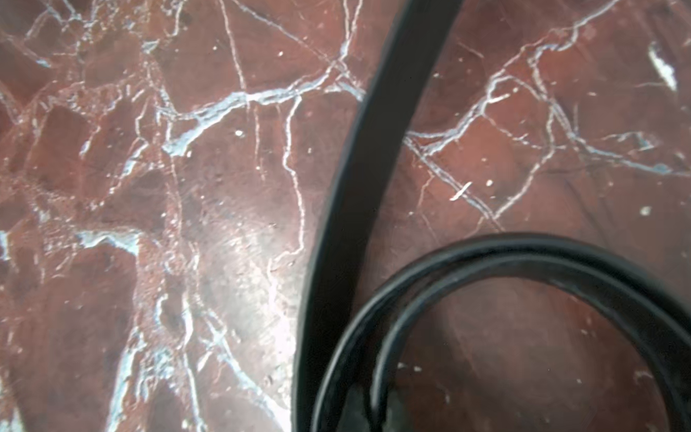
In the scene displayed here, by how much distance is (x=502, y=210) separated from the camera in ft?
0.39

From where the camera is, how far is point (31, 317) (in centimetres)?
15.8

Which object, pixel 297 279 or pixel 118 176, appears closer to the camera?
pixel 297 279

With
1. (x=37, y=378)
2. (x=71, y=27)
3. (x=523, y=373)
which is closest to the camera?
(x=523, y=373)

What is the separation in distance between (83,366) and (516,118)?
0.19 metres

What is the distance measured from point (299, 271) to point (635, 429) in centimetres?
11.5

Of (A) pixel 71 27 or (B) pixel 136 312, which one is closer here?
(B) pixel 136 312

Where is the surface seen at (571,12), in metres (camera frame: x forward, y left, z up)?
(0.123, -0.084, 0.071)

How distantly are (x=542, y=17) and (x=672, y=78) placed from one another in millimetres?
48

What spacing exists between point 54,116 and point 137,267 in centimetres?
8.6

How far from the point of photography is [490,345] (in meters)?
0.11

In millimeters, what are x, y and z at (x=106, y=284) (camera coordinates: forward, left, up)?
(152, 97, -26)

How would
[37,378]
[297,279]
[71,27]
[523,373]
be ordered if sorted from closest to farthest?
[523,373] < [297,279] < [37,378] < [71,27]

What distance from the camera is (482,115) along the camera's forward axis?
0.12 meters

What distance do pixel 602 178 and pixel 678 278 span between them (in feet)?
0.12

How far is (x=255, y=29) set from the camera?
15.5cm

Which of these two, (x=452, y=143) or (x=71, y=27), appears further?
(x=71, y=27)

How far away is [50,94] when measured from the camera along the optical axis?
17.8 centimetres

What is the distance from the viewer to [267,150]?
144mm

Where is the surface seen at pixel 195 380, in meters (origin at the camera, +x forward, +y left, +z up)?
(0.136, 0.055, -0.056)

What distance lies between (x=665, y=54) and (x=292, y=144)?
0.454 feet

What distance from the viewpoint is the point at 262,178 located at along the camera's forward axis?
143 mm

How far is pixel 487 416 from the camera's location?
0.360ft
